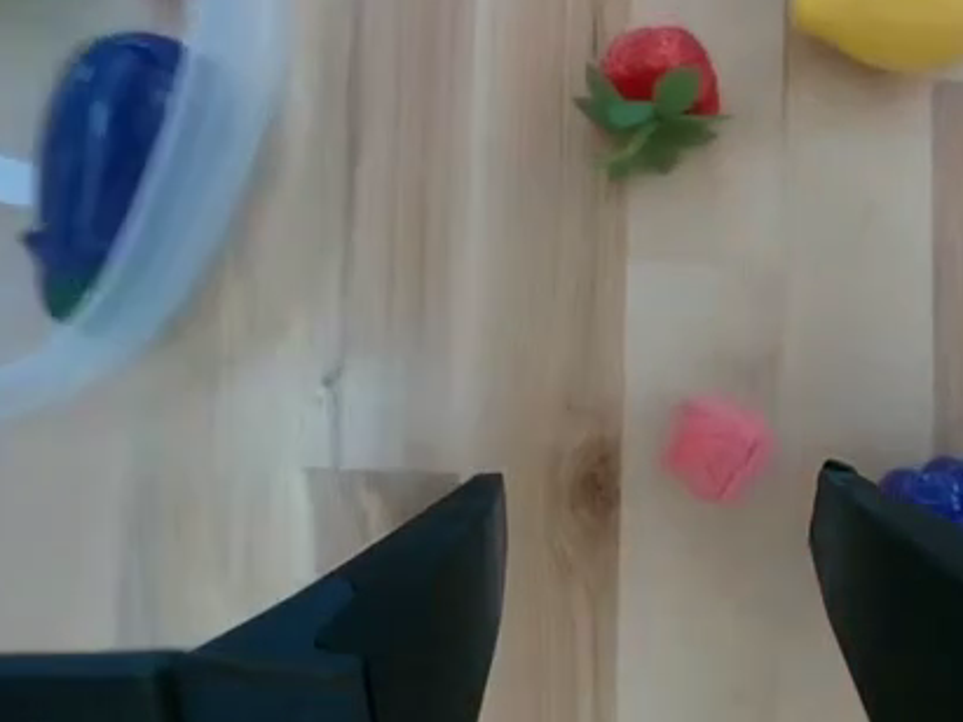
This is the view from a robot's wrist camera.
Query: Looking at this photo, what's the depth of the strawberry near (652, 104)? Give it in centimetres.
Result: The depth is 18.5 centimetres.
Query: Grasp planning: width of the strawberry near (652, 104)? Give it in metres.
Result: Something like 0.031 metres.
